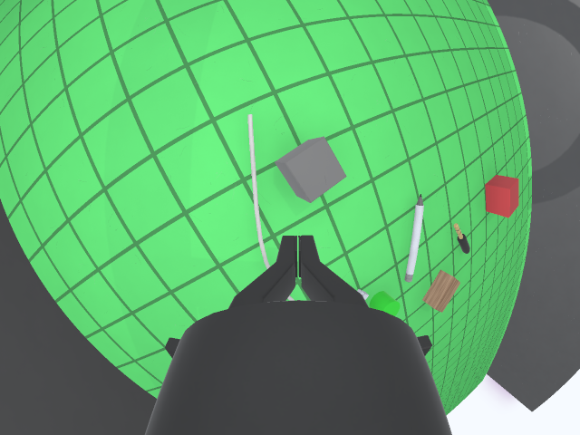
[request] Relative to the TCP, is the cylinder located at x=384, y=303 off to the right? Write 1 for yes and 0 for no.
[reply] 1
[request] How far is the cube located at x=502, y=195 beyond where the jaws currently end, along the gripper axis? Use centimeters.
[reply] 10.9 centimeters.
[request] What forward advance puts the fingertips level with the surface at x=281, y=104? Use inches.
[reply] 2.5 inches.
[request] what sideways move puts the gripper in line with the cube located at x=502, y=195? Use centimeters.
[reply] Right: 29.6 centimeters.
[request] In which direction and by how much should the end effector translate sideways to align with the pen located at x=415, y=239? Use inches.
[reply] Right: 5.0 inches.
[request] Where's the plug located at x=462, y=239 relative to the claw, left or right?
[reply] Right.
